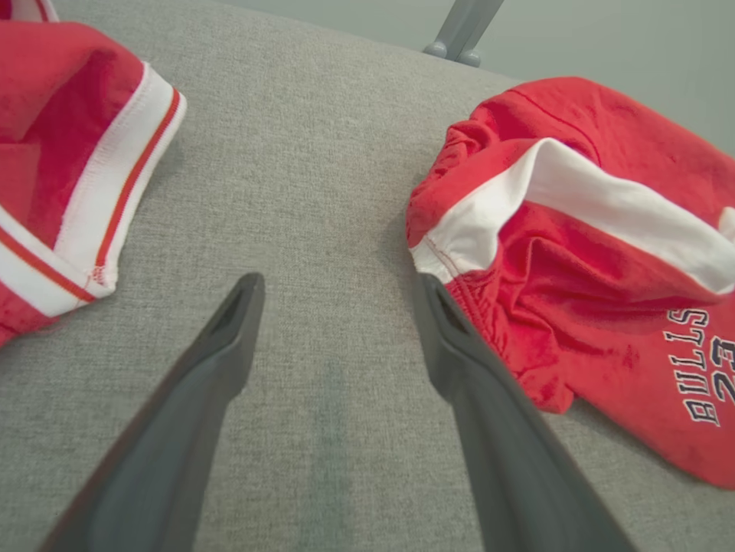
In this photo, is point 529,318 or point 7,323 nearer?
point 7,323

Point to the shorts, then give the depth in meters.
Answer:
(603, 253), 0.160 meters

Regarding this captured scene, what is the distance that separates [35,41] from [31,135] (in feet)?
0.096

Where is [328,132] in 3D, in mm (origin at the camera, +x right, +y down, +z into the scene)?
(-23, -86, 220)

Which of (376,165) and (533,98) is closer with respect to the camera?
(533,98)

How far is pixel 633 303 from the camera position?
7.18 inches

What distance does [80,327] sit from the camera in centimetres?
12.8

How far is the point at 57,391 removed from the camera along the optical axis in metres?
0.118

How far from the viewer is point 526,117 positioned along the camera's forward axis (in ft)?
0.612

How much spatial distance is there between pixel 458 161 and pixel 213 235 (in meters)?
0.116

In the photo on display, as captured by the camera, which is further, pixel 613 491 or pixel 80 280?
pixel 613 491

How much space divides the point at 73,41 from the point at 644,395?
264 millimetres

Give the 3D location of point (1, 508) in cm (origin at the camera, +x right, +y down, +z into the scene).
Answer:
(-11.2, 7.3, 10.1)

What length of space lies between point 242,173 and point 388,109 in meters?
0.121

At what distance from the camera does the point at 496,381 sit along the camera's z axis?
72 mm

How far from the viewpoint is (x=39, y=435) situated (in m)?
0.111

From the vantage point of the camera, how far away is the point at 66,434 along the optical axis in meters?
0.114

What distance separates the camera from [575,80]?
19.6 centimetres
